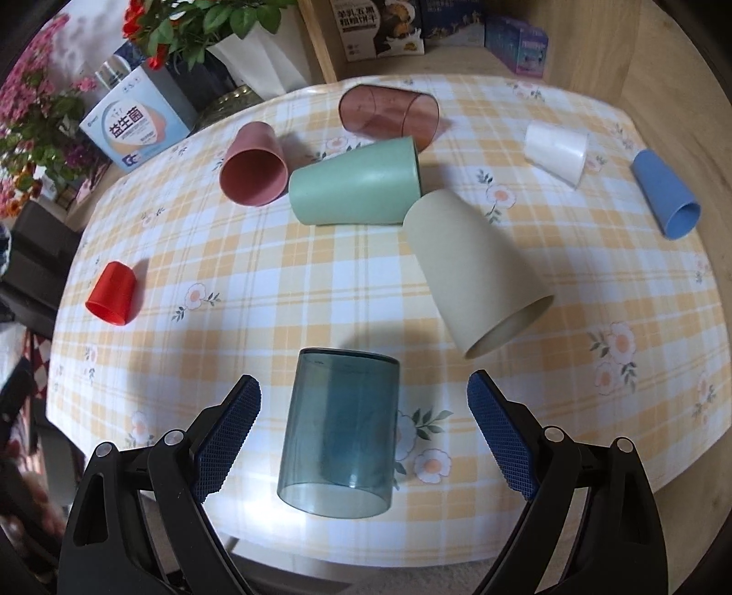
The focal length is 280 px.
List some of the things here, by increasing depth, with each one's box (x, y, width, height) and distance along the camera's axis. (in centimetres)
1. blue cup: [277, 348, 122, 171], 12.9 cm
2. beige cup: [404, 189, 150, 170], 14.3 cm
3. green cup: [289, 137, 132, 88], 19.3 cm
4. clear white cup: [524, 121, 64, 67], 19.5 cm
5. transparent brown cup: [339, 85, 100, 66], 23.9 cm
6. pink cup: [220, 121, 69, 85], 28.9 cm

